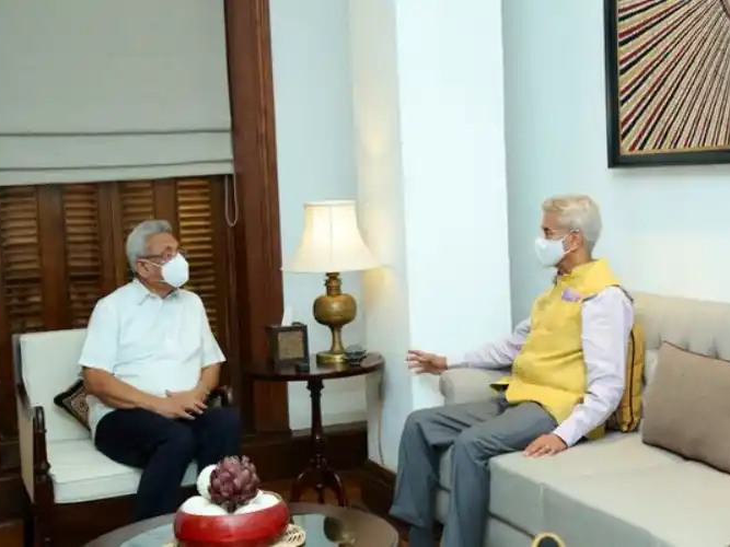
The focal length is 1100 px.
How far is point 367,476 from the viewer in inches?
182

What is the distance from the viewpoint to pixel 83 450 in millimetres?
3919

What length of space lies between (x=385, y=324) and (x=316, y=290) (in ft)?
2.15

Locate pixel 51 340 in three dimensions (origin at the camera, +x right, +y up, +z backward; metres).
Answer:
(-1.17, -0.25, -4.12)

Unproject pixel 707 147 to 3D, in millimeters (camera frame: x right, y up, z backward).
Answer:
(1104, 407, -3541)

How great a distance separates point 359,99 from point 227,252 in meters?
1.00

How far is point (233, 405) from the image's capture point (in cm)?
408

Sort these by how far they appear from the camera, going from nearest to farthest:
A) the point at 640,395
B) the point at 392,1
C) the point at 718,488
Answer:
the point at 718,488
the point at 640,395
the point at 392,1

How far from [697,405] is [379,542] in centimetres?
102

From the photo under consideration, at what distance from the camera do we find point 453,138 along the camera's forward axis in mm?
4286

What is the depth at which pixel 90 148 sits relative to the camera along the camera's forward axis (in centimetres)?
470

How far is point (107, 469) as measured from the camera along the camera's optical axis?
3693 millimetres

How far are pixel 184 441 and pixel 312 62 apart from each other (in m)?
1.99

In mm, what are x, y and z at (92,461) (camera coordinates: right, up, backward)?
(-930, -641, -3774)

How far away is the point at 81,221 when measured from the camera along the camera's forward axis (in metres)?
4.82

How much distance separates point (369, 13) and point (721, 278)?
1761mm

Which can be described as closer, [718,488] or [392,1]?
[718,488]

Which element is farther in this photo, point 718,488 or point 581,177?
point 581,177

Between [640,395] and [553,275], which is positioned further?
[553,275]

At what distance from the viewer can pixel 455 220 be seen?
169 inches

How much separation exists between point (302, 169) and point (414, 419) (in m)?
1.66

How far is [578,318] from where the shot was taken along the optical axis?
11.4ft

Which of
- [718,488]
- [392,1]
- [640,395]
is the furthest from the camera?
[392,1]
